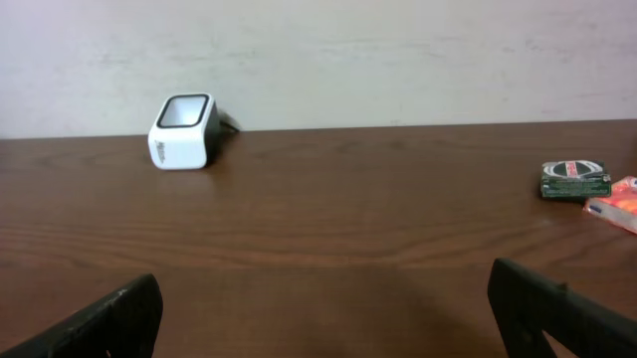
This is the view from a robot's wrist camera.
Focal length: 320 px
Query: How far must the fingertips go to be at the green packet located at x=573, y=178 (millimetres)? Roughly is fine. Just the number.
Result: 403
